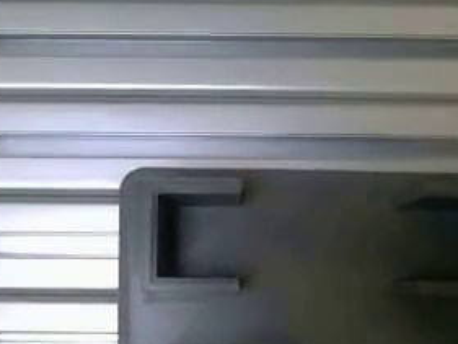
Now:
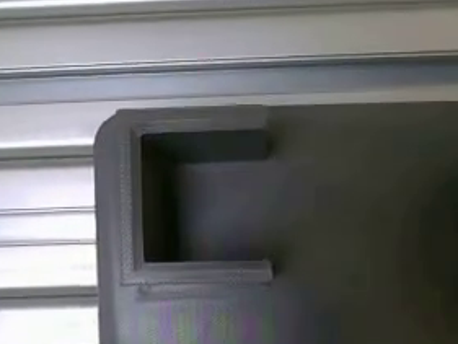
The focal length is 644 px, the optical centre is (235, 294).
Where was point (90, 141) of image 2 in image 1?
[116, 186]
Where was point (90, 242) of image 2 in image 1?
[113, 257]
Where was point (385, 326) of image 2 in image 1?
[319, 326]
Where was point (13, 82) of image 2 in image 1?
[62, 140]
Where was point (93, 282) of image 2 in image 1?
[115, 287]
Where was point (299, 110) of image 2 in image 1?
[264, 172]
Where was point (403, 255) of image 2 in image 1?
[333, 276]
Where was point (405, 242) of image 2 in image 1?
[334, 267]
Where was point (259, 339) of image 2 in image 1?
[231, 331]
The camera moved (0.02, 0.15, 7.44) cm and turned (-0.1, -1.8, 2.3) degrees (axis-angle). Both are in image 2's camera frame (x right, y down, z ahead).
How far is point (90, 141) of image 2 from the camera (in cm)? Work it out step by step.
Same point in image 1: (116, 186)
Lens distortion: small
Without the rotation = (116, 186) rotated by (0.1, 1.8, -2.3) degrees = (133, 190)
Shift in y = 190 - 141 = 49 px
Pixels from centre = 190 - 294 = -104 px
Depth = (focal length * move down - pixels from centre * move ahead) / shift = (644 * 0.15 - (-104) * 7.44) / 49 = (96.6 - (-773.76)) / 49 = 870.36 / 49 = 17.8 cm
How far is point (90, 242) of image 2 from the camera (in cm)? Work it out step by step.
Same point in image 1: (113, 257)
Lens distortion: small
Without the rotation = (113, 257) rotated by (0.1, 1.8, -2.3) degrees = (132, 261)
Shift in x = 132 - 90 = 42 px
Pixels from centre = 132 - 235 = -103 px
Depth = (focal length * move right - pixels from centre * move ahead) / shift = (644 * 0.02 - (-103) * 7.44) / 42 = (12.88 - (-766.32)) / 42 = 779.2 / 42 = 18.6 cm
